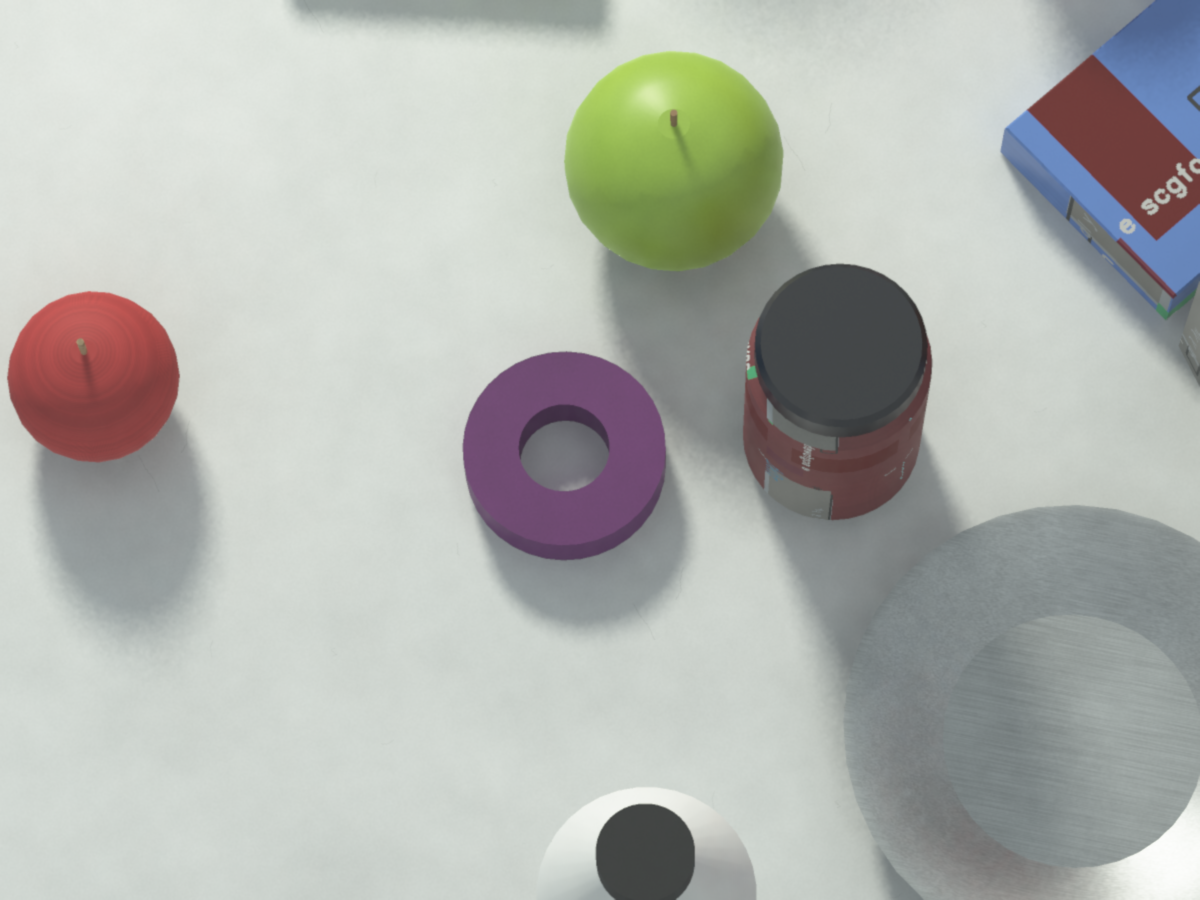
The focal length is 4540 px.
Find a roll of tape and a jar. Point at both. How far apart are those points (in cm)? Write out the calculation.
Roll of tape: at (540, 405), depth ≈ 159.8 cm
Jar: at (836, 391), depth ≈ 150.5 cm
Offset across the image ≈ 9.9 cm
Depth offset = 159.8 - 150.5 = 9.3 cm
Total distance = √(offset across the image² + depth offset²) = √(9.9² + 9.3²) = 13.6 cm
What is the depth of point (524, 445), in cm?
161.2
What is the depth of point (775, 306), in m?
1.515
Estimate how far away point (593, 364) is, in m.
1.602
